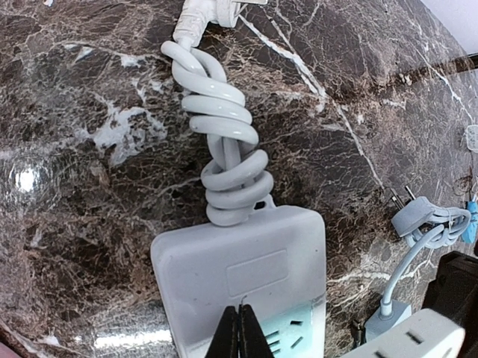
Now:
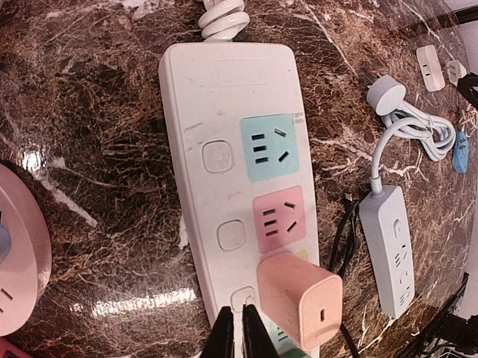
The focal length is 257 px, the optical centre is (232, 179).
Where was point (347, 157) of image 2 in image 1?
[361, 285]
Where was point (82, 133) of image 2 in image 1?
[71, 316]
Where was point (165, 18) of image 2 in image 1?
[155, 162]
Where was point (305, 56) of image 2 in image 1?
[331, 185]
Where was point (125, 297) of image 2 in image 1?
out of view
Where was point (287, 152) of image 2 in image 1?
[301, 337]
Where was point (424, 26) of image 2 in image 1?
[449, 91]
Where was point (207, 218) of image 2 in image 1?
out of view
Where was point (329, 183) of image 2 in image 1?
[339, 316]
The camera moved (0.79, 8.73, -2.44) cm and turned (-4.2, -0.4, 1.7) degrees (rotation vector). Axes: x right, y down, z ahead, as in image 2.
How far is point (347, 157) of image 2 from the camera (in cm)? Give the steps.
In image 1: (361, 285)
Lens distortion: too large to triangulate
Depth by eye ≈ 20.5 cm
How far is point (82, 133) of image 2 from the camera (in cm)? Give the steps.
In image 1: (71, 316)
Lens distortion: too large to triangulate
Depth by eye ≈ 12.5 cm
